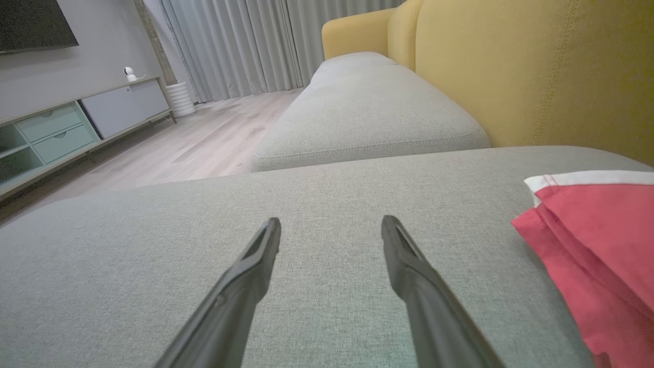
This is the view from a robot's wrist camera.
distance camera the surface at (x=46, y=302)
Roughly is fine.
about 0.2 m
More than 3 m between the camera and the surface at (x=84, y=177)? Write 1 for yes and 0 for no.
0
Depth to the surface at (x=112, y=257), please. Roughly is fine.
about 0.3 m
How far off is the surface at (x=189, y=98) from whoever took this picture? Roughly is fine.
about 3.0 m
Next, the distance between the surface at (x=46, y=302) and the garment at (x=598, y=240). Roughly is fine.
about 0.4 m
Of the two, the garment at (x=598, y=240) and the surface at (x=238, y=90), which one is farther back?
the surface at (x=238, y=90)
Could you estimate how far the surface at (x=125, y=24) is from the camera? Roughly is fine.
about 2.5 m
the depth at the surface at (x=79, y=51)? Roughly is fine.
about 2.1 m
